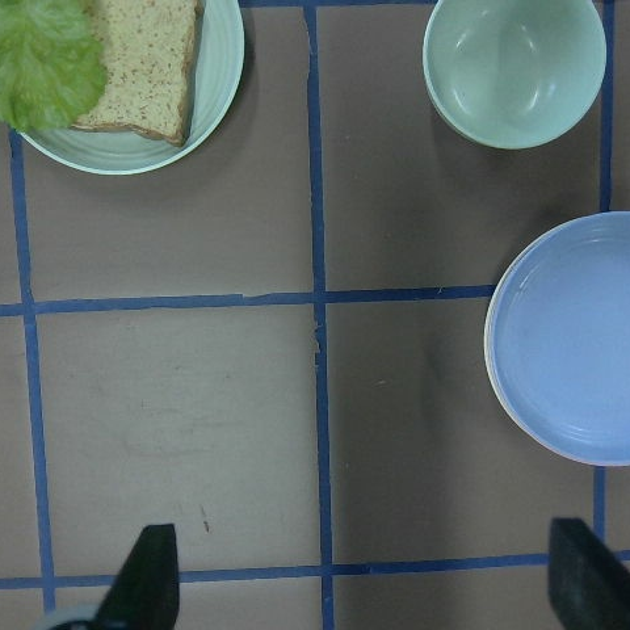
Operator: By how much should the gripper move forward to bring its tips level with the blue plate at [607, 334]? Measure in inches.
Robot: ~13.9 in.
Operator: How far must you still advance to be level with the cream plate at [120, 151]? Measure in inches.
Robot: ~13.4 in.
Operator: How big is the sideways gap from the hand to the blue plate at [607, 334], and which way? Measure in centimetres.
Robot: Right by 23.2 cm.
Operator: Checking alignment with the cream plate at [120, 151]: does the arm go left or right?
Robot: Left.
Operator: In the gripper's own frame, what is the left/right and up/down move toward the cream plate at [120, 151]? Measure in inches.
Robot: Left by 6.6 in, up by 6.0 in.
